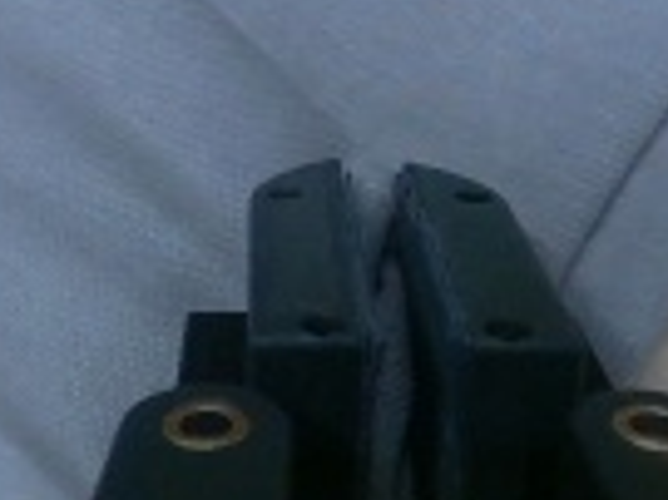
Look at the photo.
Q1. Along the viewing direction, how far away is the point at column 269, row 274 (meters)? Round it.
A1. ~0.08 m

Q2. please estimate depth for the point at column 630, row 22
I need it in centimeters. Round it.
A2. ~11 cm

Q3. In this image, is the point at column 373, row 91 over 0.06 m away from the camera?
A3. yes

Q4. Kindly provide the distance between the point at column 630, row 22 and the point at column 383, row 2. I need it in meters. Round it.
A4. ~0.03 m

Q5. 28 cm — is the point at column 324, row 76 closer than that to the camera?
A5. yes

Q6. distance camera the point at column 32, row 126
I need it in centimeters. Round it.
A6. ~11 cm

